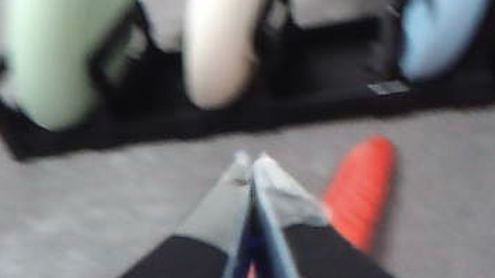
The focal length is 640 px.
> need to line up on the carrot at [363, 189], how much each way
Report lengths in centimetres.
right 6.1, down 12.5
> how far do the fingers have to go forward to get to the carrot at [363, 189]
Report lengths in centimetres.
18.4
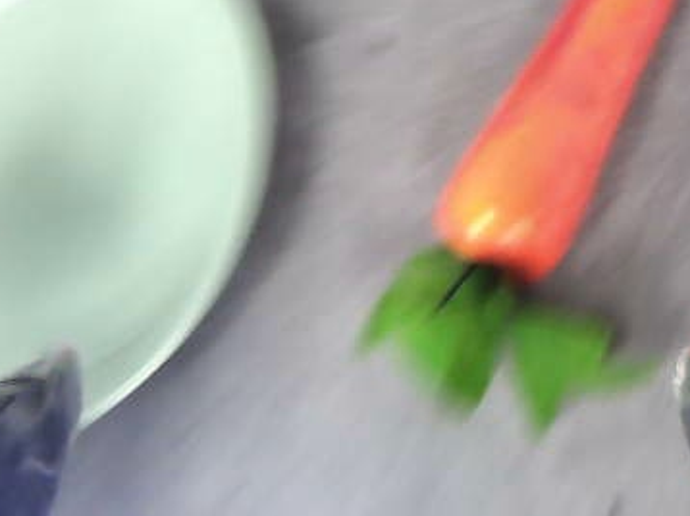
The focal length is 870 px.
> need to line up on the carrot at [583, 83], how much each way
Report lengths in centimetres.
right 5.8, up 1.4
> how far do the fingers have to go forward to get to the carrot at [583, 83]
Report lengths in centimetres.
13.2
